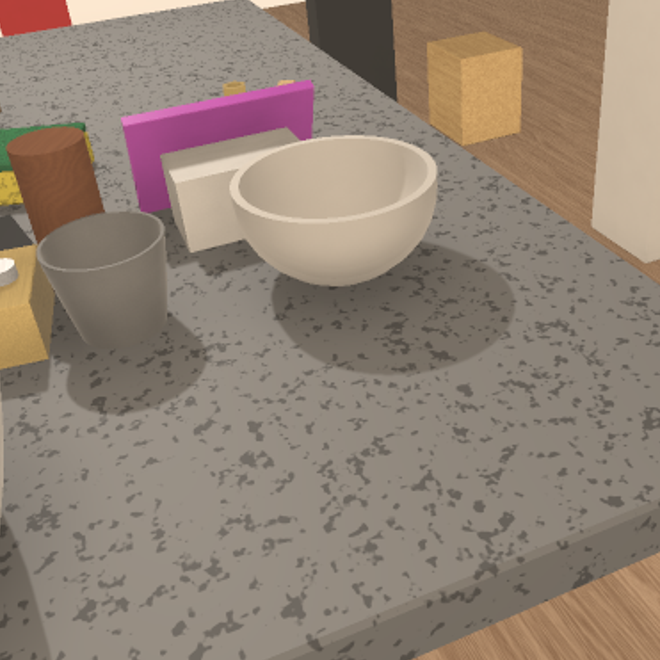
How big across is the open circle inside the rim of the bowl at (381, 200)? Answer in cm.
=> 9.8cm.
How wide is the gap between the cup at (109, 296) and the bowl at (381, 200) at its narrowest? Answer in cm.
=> 3.6cm.
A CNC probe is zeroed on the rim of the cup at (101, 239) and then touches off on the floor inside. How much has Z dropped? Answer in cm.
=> 4.6cm.
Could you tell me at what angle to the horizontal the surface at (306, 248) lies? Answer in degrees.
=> 82 degrees.
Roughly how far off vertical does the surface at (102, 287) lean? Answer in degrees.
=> 9 degrees.
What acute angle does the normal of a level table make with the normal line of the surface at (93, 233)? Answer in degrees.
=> 82 degrees.
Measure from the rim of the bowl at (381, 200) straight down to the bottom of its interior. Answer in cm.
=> 5.0cm.
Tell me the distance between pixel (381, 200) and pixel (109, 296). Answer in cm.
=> 16.5cm.
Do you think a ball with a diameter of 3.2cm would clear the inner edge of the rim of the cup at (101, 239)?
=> Yes.
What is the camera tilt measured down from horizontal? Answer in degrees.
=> 35 degrees.
